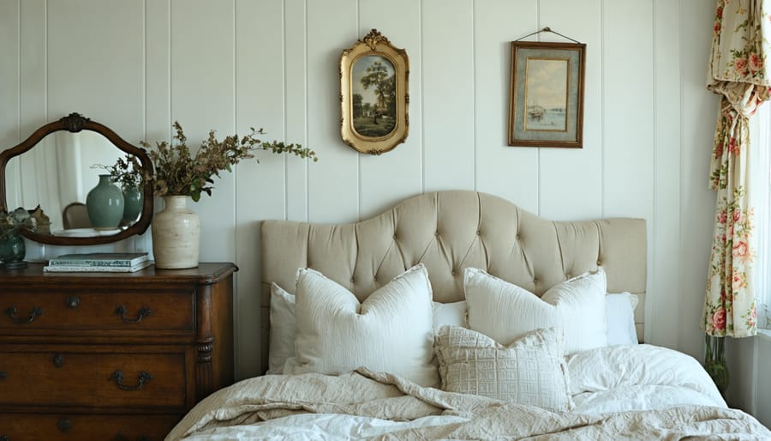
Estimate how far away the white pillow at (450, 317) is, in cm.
232.8
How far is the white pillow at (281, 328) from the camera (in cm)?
238.3
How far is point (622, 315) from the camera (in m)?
2.424
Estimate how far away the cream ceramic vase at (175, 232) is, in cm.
233.4
